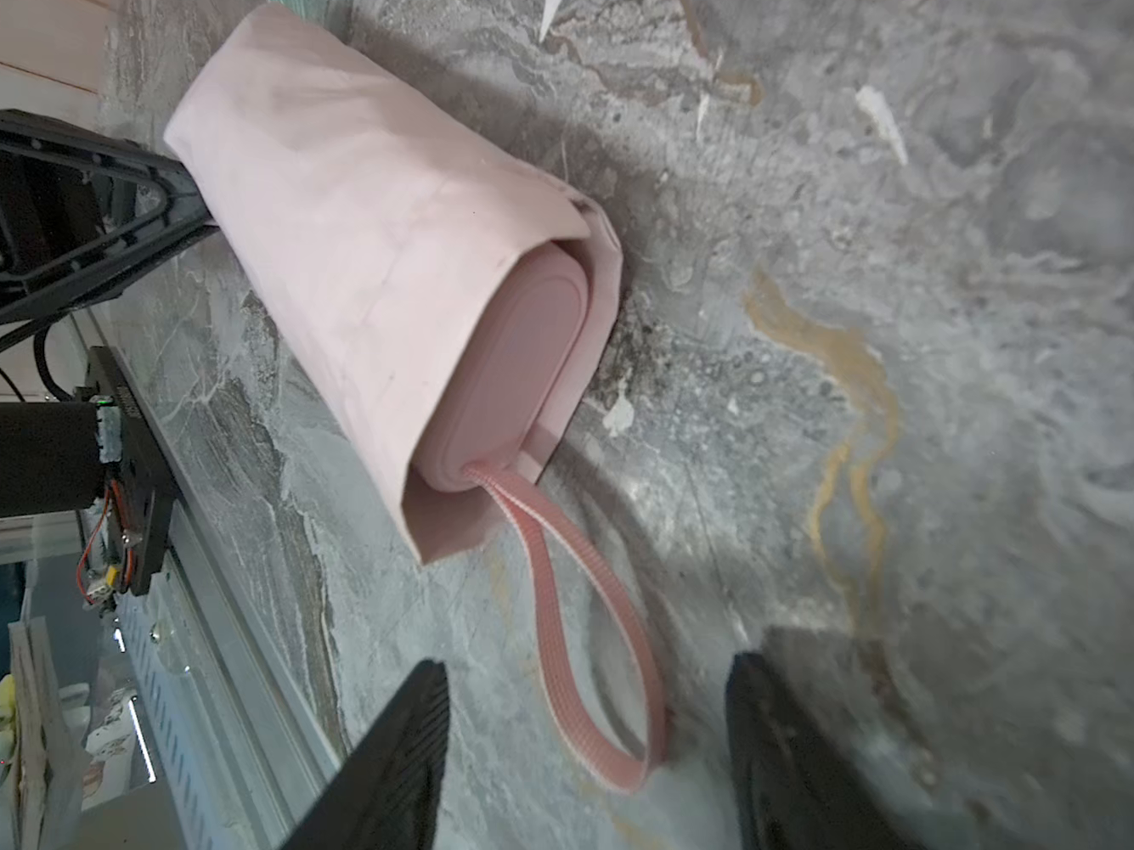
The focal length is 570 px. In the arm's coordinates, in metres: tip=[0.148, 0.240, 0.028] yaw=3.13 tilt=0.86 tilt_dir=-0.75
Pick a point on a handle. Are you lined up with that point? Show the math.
Handle: at (617, 768)
Going straight down, the gripper lands at: (661, 658)
Gap right in the image ≈ -0.009 m
Gap up in the image ≈ -0.021 m
Image right, in the arm's axes = (cos(yaw), sin(yaw)) = (cos(3.13), sin(3.13)) = (-1.000, 0.012)
Image up, in the arm's axes = (-sin(yaw), cos(yaw)) = (-0.012, -1.000)
Move = gap right × image right + gap up × image up = -0.009 × (-1.000, 0.012) + (-0.021) × (-0.012, -1.000) = (0.009, 0.021) m
New position = tip + move = (0.148, 0.240) + (0.009, 0.021) = (0.157, 0.261) m
Distance to move = √(0.009² + 0.021²) = 0.023 m
Lined up (within 0.02 m)? 0.023 ≥ 0.02, so no
